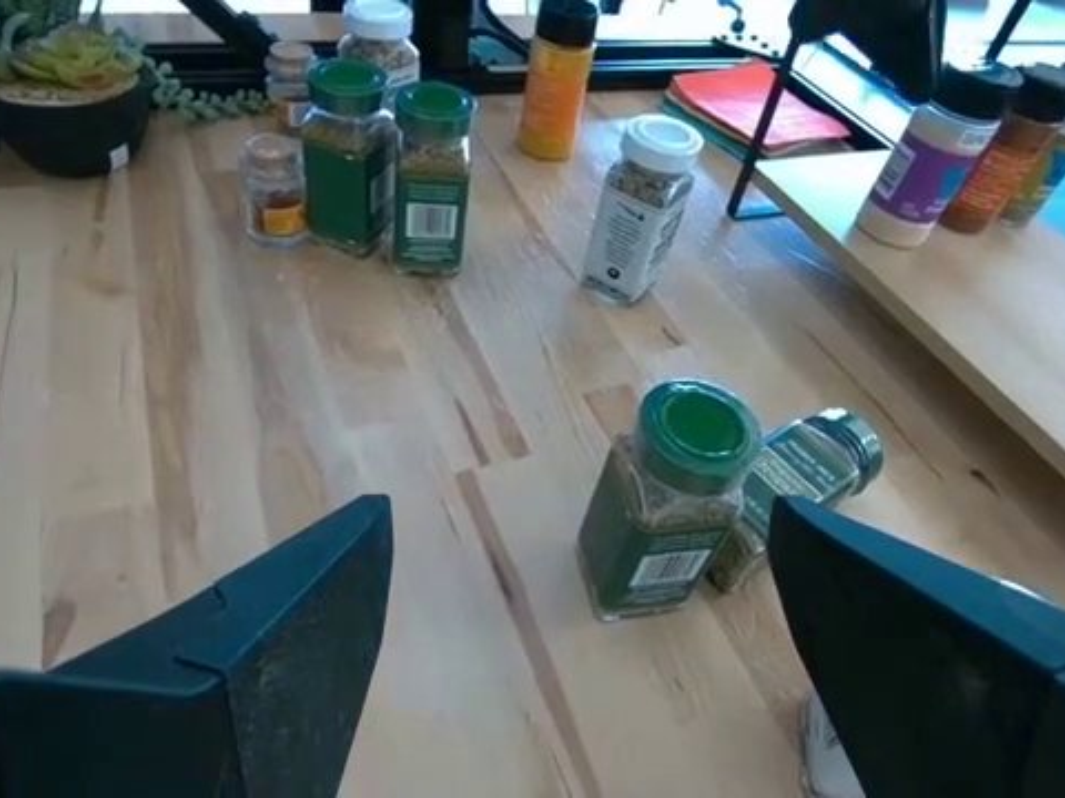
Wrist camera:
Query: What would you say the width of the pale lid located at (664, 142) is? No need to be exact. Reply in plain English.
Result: Best guess: 0.04 m.
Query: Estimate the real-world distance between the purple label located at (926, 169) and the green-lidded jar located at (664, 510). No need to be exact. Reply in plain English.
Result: Best guess: 0.32 m.
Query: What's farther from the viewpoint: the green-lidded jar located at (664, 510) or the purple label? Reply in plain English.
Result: The purple label is deeper.
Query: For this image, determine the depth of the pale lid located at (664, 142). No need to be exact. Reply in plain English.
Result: Somewhere near 0.40 m.
